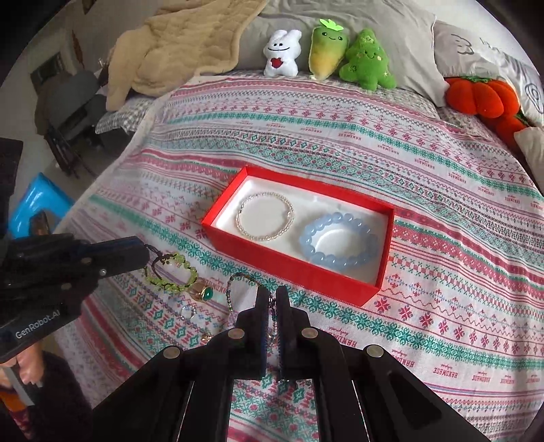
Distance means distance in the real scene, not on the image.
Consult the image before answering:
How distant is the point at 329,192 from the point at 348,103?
260 mm

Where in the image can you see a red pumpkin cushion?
(479, 95)

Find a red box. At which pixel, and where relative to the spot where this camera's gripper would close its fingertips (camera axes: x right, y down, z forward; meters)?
(292, 268), offset (0.016, -0.010, 0.052)

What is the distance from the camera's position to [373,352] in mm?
64

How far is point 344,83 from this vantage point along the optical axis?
447mm

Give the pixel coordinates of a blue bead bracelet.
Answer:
[338, 243]

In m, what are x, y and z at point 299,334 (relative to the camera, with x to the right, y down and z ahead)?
(0.011, 0.039, 0.079)

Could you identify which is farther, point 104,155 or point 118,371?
point 104,155

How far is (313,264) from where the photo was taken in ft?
0.59

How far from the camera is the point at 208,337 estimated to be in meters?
0.19

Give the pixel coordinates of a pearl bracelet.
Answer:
(265, 216)

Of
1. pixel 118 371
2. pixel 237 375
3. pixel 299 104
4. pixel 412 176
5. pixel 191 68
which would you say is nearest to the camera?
pixel 237 375

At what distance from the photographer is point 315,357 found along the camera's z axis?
0.07m

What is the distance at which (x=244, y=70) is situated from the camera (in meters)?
0.57

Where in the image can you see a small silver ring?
(188, 311)

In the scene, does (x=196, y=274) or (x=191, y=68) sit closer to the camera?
(x=196, y=274)

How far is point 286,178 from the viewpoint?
0.726ft

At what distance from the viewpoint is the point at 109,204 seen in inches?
11.92

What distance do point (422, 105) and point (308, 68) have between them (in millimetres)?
354

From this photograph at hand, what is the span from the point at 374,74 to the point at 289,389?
2.193ft

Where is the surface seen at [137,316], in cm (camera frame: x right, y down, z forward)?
(-15.8, 9.0, 19.6)

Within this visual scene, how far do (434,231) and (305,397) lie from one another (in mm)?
235

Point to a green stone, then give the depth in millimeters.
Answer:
[206, 292], 203 millimeters
